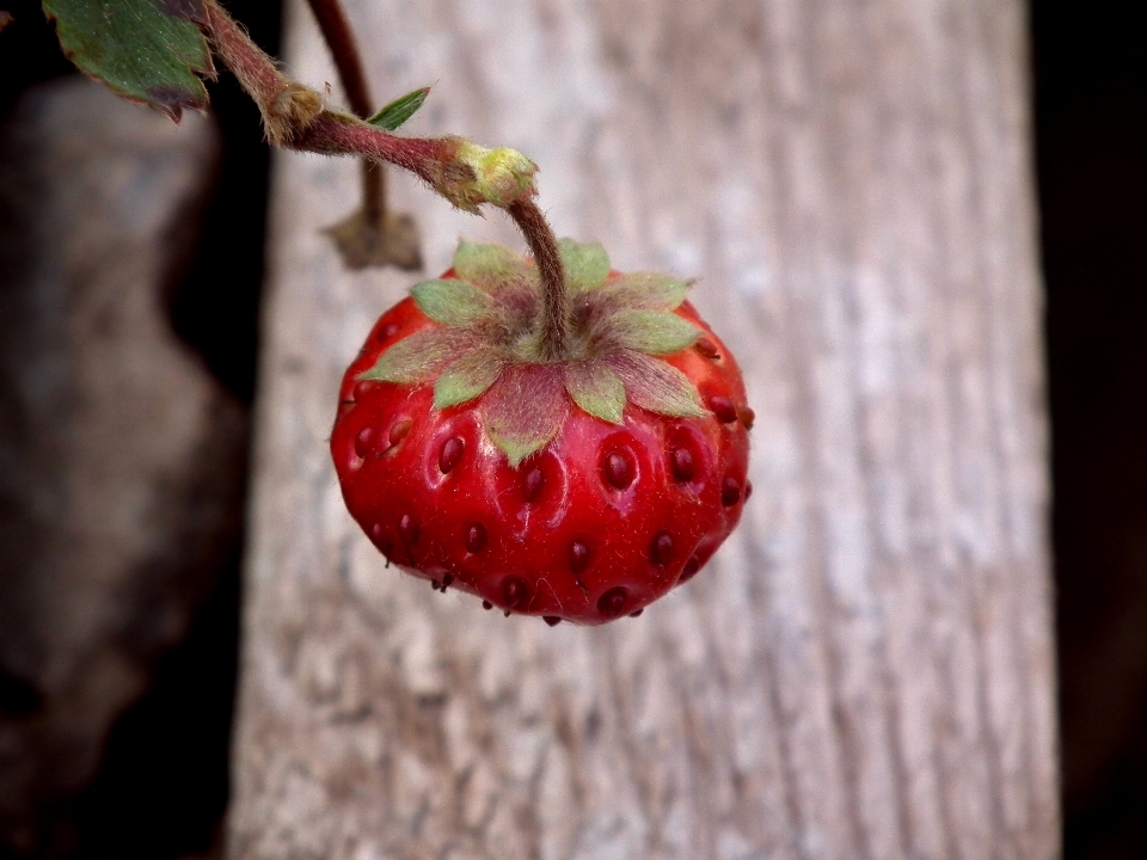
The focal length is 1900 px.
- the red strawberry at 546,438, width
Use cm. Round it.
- 2 cm
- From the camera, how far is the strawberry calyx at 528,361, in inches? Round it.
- 3 in
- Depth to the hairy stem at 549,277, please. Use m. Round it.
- 0.08 m
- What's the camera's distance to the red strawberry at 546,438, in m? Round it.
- 0.08 m
